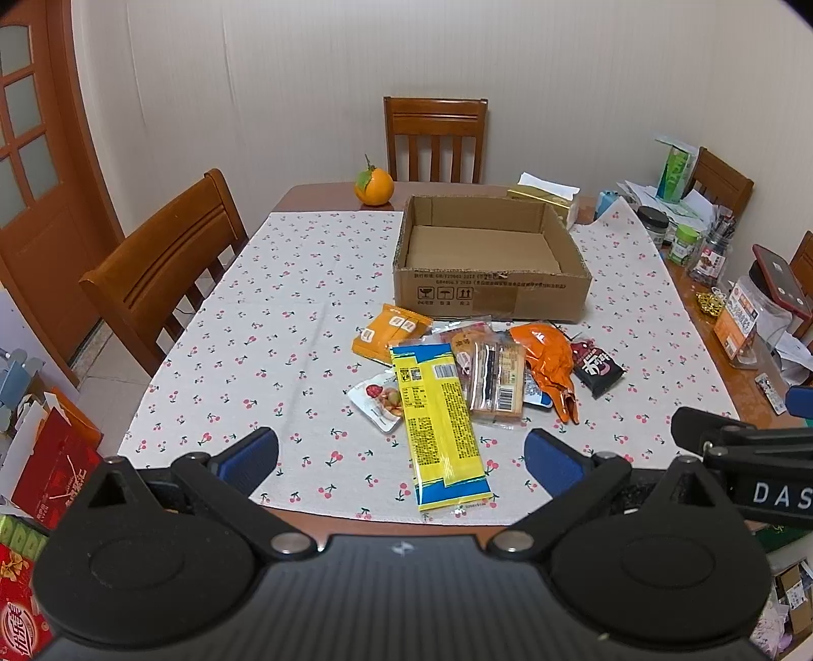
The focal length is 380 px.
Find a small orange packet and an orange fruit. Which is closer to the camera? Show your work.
Small orange packet: pixel (396, 324), depth ≈ 44.6 cm
Orange fruit: pixel (374, 186), depth ≈ 71.4 cm
Comparison: 44.6 < 71.4
Closer: small orange packet
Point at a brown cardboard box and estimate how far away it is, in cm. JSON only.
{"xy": [503, 258], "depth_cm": 58.4}
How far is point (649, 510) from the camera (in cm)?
6.0
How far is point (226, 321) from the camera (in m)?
0.502
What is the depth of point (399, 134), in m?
1.280
